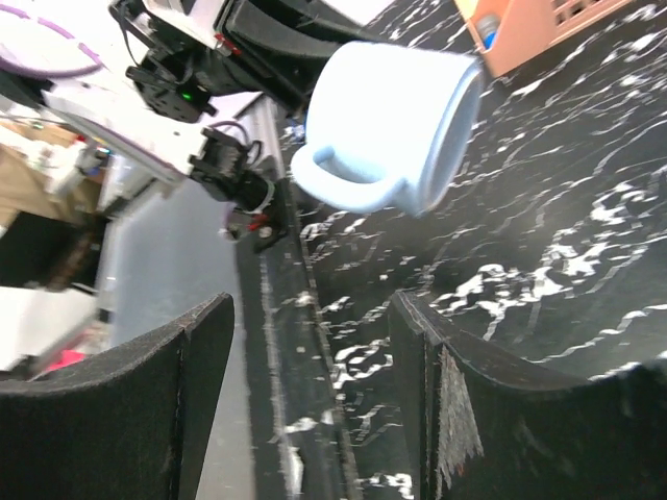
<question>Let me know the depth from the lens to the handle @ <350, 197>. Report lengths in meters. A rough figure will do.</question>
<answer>0.22 metres</answer>
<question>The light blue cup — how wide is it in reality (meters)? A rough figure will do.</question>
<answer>0.10 metres</answer>
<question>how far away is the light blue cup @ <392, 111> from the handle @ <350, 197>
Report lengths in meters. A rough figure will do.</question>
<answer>0.05 metres</answer>
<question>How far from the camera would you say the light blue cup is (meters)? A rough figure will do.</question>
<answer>0.23 metres</answer>
